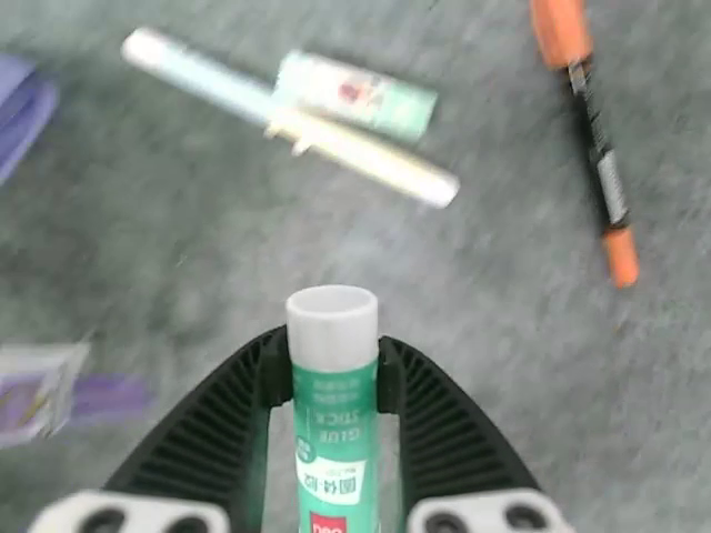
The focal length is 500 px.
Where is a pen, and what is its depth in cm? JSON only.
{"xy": [149, 50], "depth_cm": 19.9}
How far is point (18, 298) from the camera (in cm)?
23.0
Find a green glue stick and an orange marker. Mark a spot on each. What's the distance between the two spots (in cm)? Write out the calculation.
Green glue stick: at (383, 104), depth ≈ 19.7 cm
Orange marker: at (559, 19), depth ≈ 19.6 cm
Offset in the image plane ≈ 7.6 cm
Depth offset = 19.7 − 19.6 = 0.1 cm
Distance = √(offset in the image plane² + depth offset²) = √(7.6² + 0.1²) = 7.6 cm
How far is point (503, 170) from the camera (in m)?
0.219
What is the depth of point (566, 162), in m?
0.218
